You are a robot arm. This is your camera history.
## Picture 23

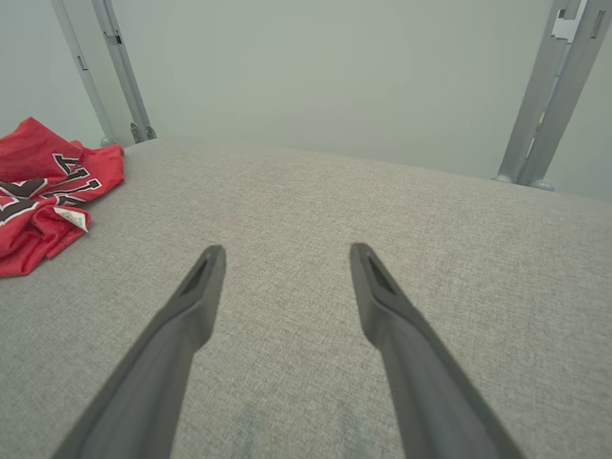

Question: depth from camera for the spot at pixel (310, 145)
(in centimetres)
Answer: 74.6

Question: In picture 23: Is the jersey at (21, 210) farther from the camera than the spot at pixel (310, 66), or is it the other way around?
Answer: spot at pixel (310, 66)

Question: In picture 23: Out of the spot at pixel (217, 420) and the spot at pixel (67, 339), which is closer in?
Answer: spot at pixel (217, 420)

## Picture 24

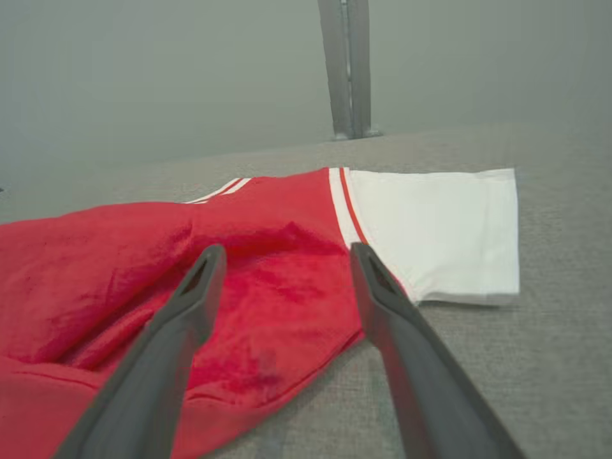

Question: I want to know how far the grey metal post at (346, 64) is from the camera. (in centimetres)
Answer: 55.5

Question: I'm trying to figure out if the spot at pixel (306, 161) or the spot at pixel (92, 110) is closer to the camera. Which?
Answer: spot at pixel (306, 161)

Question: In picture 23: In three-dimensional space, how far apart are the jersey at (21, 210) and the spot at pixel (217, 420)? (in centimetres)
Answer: 25.2

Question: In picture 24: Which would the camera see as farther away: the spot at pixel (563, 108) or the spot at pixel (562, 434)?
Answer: spot at pixel (563, 108)

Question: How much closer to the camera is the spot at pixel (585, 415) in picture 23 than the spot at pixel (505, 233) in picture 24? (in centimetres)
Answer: 4.2

